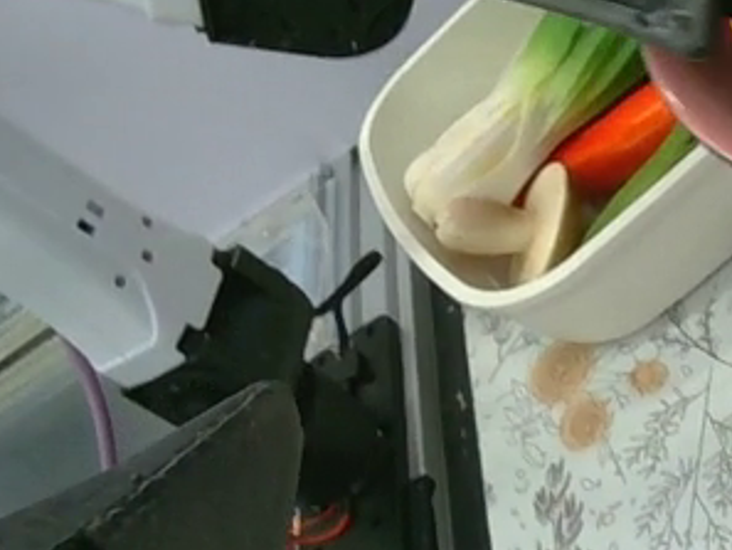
Q1. In the actual world, the point at (x=511, y=129) is how far from the point at (x=129, y=514) (inches)? Leave out the unit.
A1. 19.8

Q2. I want to know how far the point at (x=129, y=514) is from the camera. (Unit: inches) Leave out the unit.
A2. 3.9

Q3. How long would a straight line from the point at (x=476, y=341) to the point at (x=435, y=136) be (inches)? Leave out the unit.
A3. 5.4

Q4. distance from camera to the point at (x=393, y=432) (inches)? Leave out the unit.
A4. 23.3

